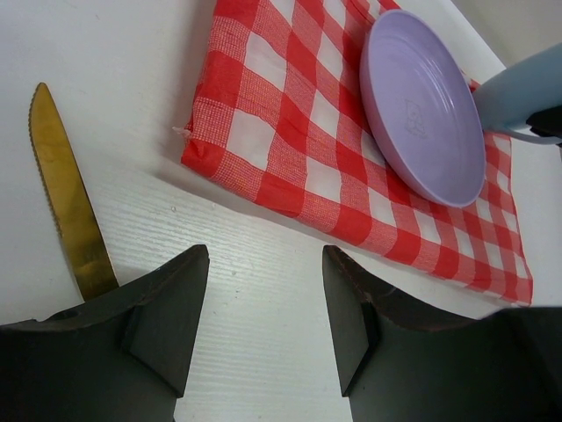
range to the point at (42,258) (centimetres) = 14.7
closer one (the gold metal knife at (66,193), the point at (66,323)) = point at (66,323)
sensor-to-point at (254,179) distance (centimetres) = 19.5
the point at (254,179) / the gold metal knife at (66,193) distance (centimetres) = 9.2
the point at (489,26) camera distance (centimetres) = 55.8
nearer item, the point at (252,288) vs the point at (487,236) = point at (252,288)
